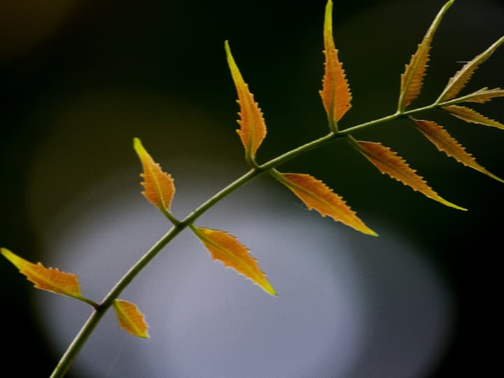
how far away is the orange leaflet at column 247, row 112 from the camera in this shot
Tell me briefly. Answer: Roughly 226 millimeters from the viewpoint.
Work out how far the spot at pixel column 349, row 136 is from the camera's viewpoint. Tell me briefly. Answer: 229 millimeters, roughly.
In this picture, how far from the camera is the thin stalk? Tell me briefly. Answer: 219 millimeters from the camera.
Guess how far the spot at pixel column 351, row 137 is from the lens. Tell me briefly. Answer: Somewhere near 230 millimeters.
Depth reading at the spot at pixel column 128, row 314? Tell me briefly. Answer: 224 millimeters, roughly.
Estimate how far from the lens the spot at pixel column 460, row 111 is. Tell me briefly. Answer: Around 232 millimeters.
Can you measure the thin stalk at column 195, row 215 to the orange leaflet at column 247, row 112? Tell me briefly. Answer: Just about 30 millimeters.
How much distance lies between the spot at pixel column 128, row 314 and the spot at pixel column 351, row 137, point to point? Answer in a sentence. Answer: I get 74 millimeters.
